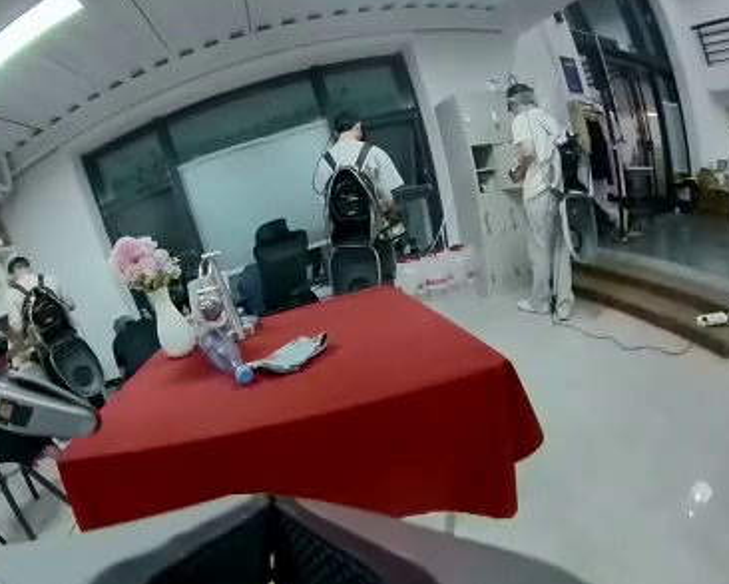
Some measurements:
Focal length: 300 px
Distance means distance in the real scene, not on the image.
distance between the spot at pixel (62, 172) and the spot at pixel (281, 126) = 232 cm
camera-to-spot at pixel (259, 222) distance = 301 cm
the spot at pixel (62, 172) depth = 206 cm
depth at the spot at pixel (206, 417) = 41 cm
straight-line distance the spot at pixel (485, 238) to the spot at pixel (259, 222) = 215 cm
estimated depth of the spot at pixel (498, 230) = 286 cm
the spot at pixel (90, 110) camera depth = 200 cm
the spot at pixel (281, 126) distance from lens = 296 cm
